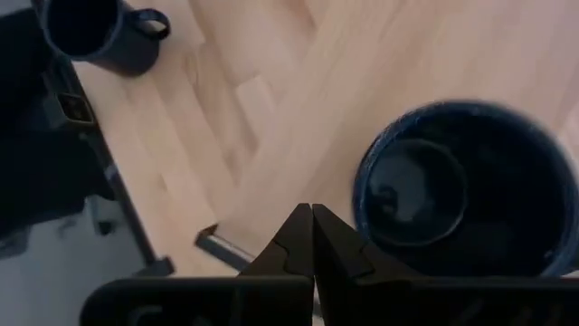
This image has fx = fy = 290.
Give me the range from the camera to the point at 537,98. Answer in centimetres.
21.2
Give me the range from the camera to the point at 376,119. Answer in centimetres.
22.7
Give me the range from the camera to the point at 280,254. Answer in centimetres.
6.7
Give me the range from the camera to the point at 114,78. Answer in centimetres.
41.6
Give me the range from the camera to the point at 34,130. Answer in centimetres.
43.0
